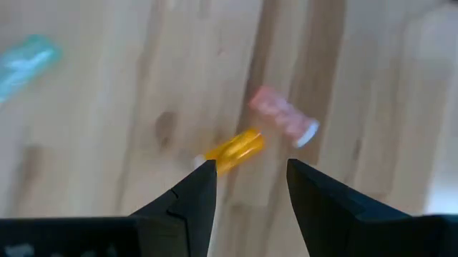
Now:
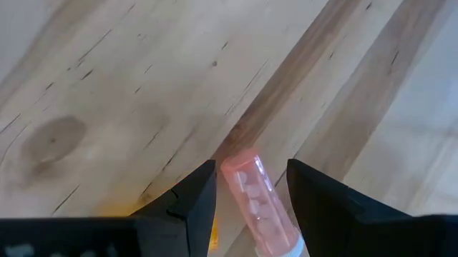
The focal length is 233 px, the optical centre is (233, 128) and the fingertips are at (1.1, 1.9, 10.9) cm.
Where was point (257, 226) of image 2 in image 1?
[285, 130]
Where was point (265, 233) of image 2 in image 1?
[291, 132]
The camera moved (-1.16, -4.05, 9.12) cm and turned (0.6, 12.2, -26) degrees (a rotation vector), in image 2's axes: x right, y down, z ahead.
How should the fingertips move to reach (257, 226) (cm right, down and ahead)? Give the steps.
Same point in image 1: (285, 130)
Lens distortion: small
Without the rotation = (285, 130) rotated by (-0.6, -12.2, 26) degrees = (230, 143)
Parallax in y = 143 - 226 = -83 px
Pixels from centre = 143 - 128 = 15 px
Depth = (focal length * move down - pixels from centre * move ahead) / parallax = (233 * (-4.05) - 15 * 9.12) / (-83) = (-943.65 - 136.8) / (-83) = -1080.45 / (-83) = 13.0 cm
Right of the camera = (x - centre x) * depth / focal length = (257 - 233) * 13.0 / 233 = 1.3 cm
Down from the camera = (y - centre y) * depth / focal length = (226 - 128) * 13.0 / 233 = 5.5 cm
Offset = (right, down, depth) - fingertips = (1.3, 5.5, 13.0) - (1.1, 1.9, 10.9) = (0.2, 3.6, 2.1) cm
Between the fingers? no
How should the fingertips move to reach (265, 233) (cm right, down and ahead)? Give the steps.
Same point in image 1: (291, 132)
Lens distortion: small
Without the rotation = (291, 132) rotated by (-0.6, -12.2, 26) degrees = (234, 148)
Parallax in y = 148 - 233 = -85 px
Pixels from centre = 148 - 128 = 20 px
Depth = (focal length * move down - pixels from centre * move ahead) / parallax = (233 * (-4.05) - 20 * 9.12) / (-85) = (-943.65 - 182.4) / (-85) = -1126.05 / (-85) = 13.2 cm
Right of the camera = (x - centre x) * depth / focal length = (265 - 233) * 13.2 / 233 = 1.8 cm
Down from the camera = (y - centre y) * depth / focal length = (233 - 128) * 13.2 / 233 = 5.9 cm
Offset = (right, down, depth) - fingertips = (1.8, 5.9, 13.2) - (1.1, 1.9, 10.9) = (0.7, 4.0, 2.3) cm
Between the fingers? no
